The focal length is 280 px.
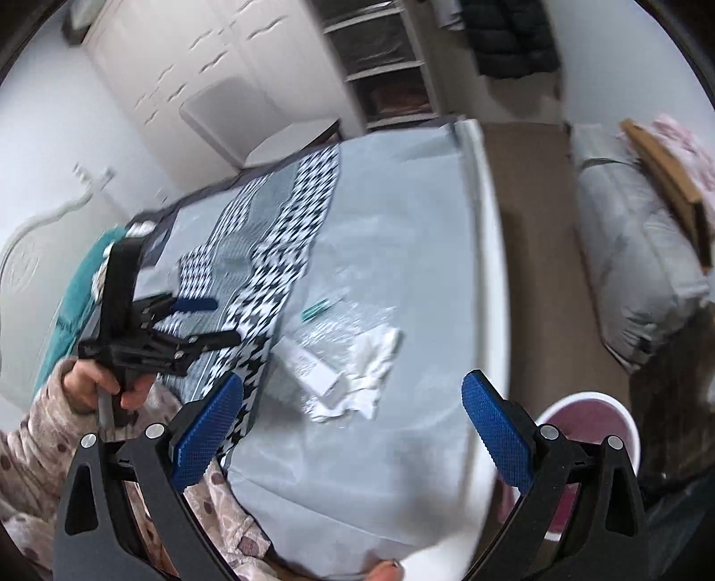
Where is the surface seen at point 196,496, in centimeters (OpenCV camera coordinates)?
(-18.8, 23.7, 22.8)

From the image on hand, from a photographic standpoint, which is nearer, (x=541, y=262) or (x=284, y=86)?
(x=541, y=262)

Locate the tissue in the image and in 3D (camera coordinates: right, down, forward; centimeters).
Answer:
[371,362], at (1.9, 6.2, 26.9)

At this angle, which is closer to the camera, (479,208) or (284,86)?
(479,208)

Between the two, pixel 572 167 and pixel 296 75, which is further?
pixel 296 75

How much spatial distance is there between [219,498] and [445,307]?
0.337 meters

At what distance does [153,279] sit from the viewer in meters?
0.593

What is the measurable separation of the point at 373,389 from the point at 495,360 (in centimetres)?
12.9

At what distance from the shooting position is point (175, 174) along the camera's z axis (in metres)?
1.701

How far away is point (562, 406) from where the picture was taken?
33.1 centimetres

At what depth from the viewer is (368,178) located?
1.653ft

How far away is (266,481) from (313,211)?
46.3 cm

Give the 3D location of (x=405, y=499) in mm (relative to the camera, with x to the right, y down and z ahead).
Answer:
(43, 158, 173)

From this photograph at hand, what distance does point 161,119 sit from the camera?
1252 millimetres

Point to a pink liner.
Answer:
[590, 429]

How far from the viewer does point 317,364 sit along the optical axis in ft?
0.919

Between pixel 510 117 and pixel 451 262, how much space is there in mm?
1784

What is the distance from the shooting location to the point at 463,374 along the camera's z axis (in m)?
0.214

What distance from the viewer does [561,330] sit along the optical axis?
2.090 feet
